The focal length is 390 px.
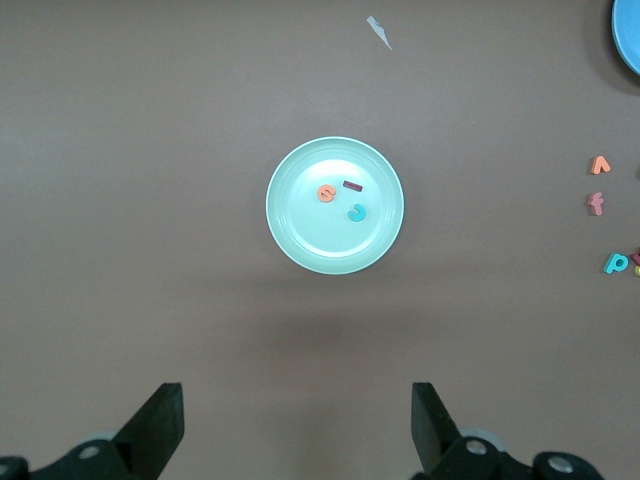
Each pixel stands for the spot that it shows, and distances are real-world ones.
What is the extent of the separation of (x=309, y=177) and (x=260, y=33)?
0.21 meters

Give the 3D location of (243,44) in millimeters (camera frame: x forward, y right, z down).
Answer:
(550, -114, -286)

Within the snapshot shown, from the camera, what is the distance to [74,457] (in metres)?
0.10

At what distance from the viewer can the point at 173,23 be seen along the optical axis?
550 millimetres

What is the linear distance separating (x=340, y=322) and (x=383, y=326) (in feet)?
0.22

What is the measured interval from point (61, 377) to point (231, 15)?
0.64m

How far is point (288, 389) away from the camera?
24.61 inches

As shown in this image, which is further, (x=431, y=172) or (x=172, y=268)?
(x=172, y=268)

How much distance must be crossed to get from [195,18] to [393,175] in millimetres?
360

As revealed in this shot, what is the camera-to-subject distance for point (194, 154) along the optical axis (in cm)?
57.6

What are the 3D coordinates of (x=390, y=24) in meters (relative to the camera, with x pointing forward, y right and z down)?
(0.538, 0.094, -0.307)

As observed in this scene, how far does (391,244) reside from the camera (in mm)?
561

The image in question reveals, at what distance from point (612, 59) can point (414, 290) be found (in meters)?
0.42

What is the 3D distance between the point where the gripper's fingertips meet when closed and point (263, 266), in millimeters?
442

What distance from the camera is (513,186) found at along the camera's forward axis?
0.56 meters

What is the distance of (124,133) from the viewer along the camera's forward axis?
0.58 meters

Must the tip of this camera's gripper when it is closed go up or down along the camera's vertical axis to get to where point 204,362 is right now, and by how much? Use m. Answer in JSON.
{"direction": "down", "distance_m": 0.129}

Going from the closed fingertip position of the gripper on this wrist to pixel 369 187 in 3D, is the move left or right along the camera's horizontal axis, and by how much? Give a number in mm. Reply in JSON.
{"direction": "right", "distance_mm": 78}

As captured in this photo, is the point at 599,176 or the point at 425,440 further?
the point at 599,176

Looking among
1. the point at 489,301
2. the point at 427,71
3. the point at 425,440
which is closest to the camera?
the point at 425,440

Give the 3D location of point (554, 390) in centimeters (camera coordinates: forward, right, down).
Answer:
(60.4, 36.4, 23.0)

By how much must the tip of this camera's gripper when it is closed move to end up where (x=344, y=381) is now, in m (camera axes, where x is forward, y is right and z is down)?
(0.454, 0.044, 0.157)

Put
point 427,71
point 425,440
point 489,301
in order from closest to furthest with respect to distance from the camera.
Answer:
1. point 425,440
2. point 427,71
3. point 489,301

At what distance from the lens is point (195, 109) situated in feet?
1.86

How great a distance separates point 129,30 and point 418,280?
561mm

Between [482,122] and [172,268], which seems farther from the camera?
[172,268]

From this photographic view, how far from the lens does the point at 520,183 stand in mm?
562
